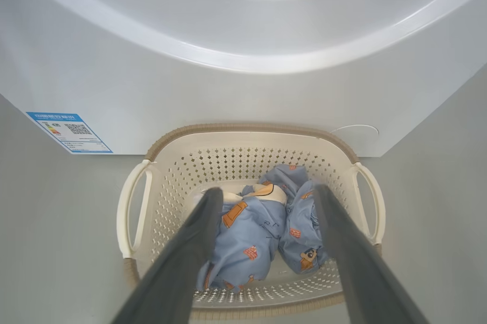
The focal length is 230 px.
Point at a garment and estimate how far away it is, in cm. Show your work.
Location: (251, 222)
Opposite edges: (229, 288), (262, 185)
Span in pixels = √((262 - 229)² + (288 - 185)²) = 108 px
Physical span ≈ 13.3 cm
Distance = focal length × physical span / span in pixels = 230 × 13.3 / 108 = 28.3 cm
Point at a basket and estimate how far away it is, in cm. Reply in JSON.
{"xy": [206, 156], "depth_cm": 35.4}
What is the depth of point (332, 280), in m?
0.293
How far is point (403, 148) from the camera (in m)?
0.531
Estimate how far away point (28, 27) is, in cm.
18.7
